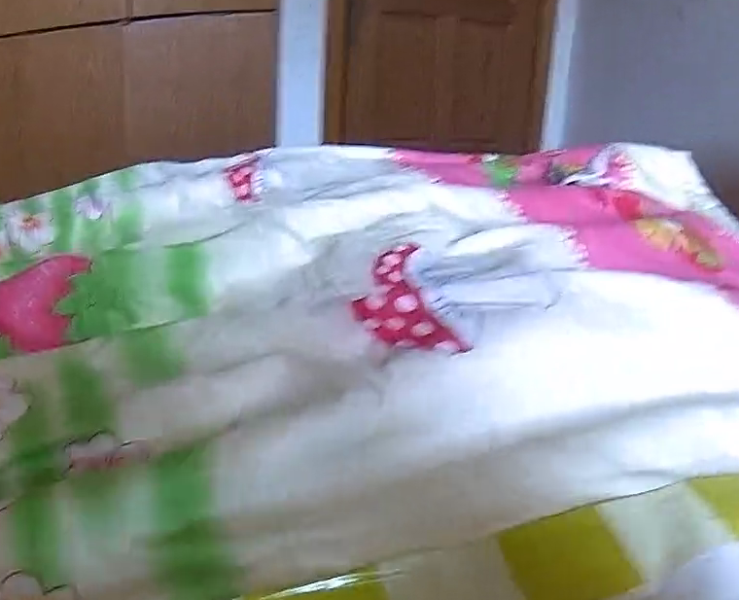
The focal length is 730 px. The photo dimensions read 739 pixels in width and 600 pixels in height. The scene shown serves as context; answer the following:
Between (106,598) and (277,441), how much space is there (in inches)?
4.37

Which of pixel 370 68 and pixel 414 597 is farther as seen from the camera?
pixel 370 68

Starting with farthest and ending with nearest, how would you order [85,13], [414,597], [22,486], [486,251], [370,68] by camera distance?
[370,68] > [85,13] > [486,251] > [22,486] > [414,597]

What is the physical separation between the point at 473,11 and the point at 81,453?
101.99 inches

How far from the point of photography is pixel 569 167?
95.6 centimetres

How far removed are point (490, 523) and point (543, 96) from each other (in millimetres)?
2746

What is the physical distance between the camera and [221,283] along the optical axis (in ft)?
1.827

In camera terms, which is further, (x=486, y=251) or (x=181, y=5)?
(x=181, y=5)

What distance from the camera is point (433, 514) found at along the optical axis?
12.05 inches

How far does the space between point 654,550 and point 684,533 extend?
0.020m

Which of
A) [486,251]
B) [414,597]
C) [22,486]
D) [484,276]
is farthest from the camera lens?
[486,251]

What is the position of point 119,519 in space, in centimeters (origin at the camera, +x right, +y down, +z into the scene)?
(-11.1, 9.3, 29.6)

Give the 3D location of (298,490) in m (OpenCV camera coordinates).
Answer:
(-0.033, 0.085, 0.320)

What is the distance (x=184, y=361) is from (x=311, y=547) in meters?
0.153

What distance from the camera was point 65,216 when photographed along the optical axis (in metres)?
0.702

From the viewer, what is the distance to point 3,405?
13.44 inches

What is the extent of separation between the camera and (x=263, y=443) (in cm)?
33.6

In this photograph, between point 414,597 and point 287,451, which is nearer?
point 414,597

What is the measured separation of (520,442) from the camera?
0.355 meters

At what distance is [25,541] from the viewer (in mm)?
279

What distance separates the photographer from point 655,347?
1.371ft

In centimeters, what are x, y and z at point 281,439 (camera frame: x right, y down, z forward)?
(-4.2, 6.5, 34.0)

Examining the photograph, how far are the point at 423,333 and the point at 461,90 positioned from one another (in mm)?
2442
